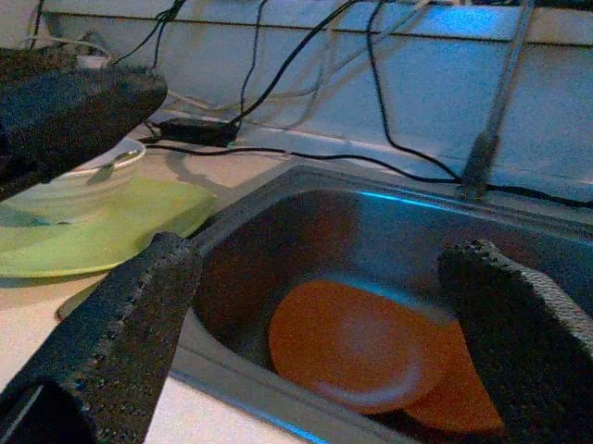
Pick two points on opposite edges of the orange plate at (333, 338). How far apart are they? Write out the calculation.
Actual size: about 20.8 cm
Endpoints: (274, 314), (437, 382)
Apparent size = sqrt((437 - 274)^2 + (382 - 314)^2) = 177 px
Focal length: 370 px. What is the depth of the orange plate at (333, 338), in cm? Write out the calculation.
Depth = focal length * actual size / apparent size = 370 * 20.8 / 177 = 43.5 cm
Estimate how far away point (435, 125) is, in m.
0.528
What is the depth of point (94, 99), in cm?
10.9
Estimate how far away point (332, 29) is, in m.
0.521
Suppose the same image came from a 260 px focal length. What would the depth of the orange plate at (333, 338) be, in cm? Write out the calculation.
Depth = focal length * actual size / apparent size = 260 * 20.8 / 177 = 30.6 cm
